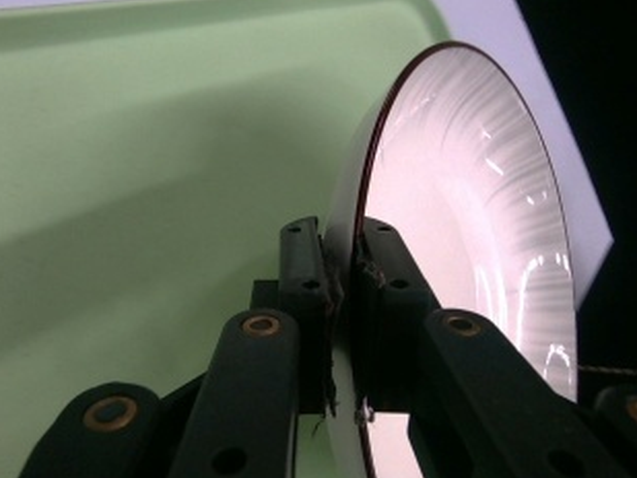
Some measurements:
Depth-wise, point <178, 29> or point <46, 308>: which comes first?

Point <46, 308>

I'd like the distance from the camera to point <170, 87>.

7.0in

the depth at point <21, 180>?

5.3in

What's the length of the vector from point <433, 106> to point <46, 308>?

6.0in

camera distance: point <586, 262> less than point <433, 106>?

No

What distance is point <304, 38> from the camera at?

9.3in

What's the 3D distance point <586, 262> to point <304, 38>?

13.5in

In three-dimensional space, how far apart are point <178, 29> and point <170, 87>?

1.1in

